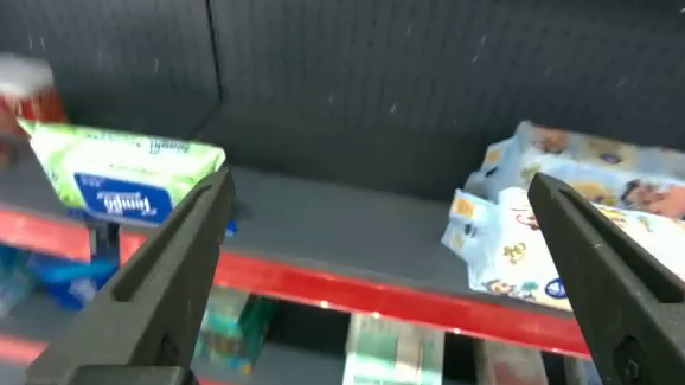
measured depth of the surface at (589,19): 49 cm
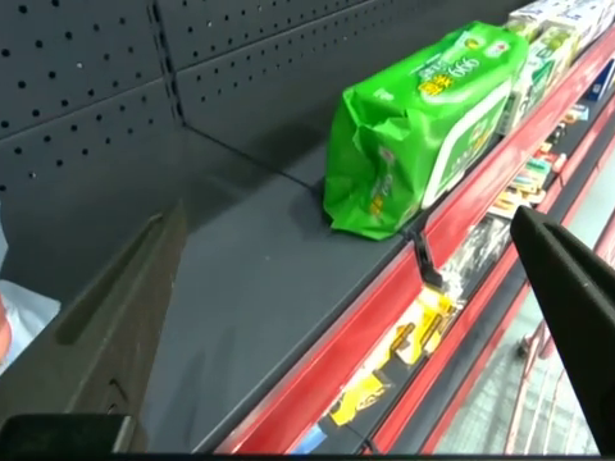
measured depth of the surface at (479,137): 33 cm
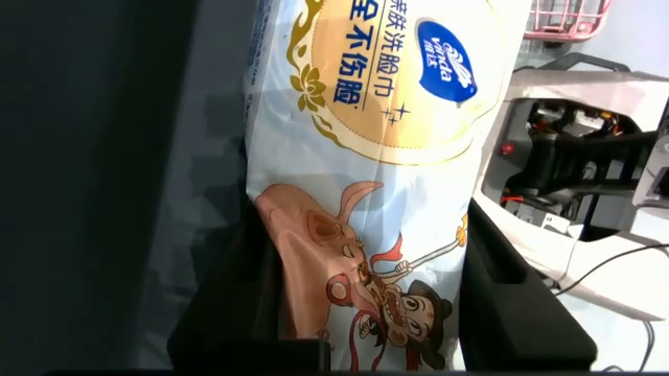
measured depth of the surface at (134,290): 21 cm
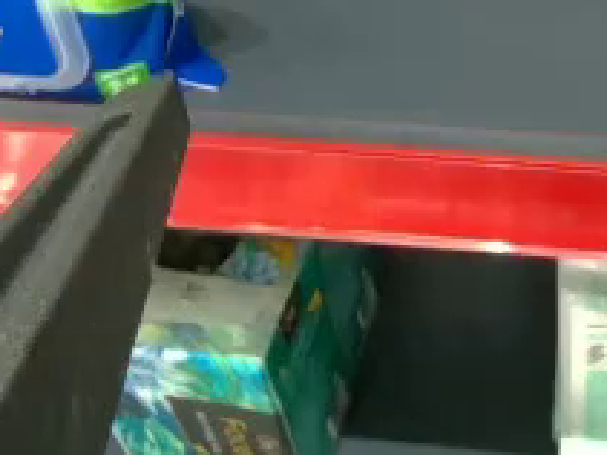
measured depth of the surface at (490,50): 39 cm
